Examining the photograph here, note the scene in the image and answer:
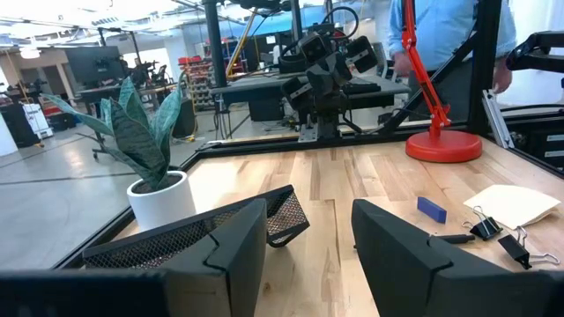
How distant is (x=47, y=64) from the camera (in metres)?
3.708

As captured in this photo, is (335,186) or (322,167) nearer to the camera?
(335,186)

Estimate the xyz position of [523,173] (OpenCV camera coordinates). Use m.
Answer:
(0.343, 0.017, 0.405)

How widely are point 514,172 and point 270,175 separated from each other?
374 mm

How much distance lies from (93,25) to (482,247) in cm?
462.6

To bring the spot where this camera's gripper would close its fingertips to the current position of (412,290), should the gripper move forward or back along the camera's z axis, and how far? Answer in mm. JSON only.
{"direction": "back", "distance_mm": 44}

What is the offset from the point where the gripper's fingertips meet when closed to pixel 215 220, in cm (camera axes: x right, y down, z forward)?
(-7.0, 3.2, 13.9)

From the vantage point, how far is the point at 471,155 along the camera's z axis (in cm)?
48.6

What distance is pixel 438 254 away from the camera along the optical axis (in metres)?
0.064

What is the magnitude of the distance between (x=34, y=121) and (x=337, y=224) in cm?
501.8

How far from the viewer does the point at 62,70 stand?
12.323 ft

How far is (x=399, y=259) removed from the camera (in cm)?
7.1

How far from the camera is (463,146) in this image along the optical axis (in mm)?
491

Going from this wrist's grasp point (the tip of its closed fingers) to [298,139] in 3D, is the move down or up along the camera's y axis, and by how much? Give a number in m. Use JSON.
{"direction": "up", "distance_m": 0.071}

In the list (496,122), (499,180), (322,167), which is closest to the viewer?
(499,180)

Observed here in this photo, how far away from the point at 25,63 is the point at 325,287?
5.010 metres

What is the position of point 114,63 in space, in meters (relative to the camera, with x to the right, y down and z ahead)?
(-2.156, -1.244, 3.582)

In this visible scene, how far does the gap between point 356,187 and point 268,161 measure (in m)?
0.208

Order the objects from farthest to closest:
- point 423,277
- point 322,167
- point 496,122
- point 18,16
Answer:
1. point 18,16
2. point 496,122
3. point 322,167
4. point 423,277

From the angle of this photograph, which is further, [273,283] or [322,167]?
[322,167]

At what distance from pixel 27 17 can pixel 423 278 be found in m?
5.017

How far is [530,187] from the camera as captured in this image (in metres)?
0.382

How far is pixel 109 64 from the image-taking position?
11.657 feet

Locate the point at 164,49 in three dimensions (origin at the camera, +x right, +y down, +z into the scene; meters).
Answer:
(-1.597, -1.494, 3.774)

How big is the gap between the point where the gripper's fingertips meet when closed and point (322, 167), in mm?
396

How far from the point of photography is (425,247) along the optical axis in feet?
0.221

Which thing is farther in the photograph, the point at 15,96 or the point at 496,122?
the point at 15,96
